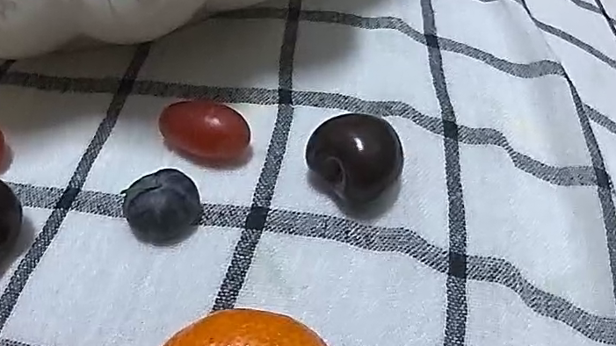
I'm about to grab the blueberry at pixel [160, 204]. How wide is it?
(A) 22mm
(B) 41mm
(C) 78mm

A

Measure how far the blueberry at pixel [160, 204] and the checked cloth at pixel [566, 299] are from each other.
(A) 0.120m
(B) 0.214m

A

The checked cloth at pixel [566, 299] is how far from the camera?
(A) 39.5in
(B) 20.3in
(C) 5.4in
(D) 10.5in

C

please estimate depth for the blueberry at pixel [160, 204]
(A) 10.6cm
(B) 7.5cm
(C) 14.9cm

C

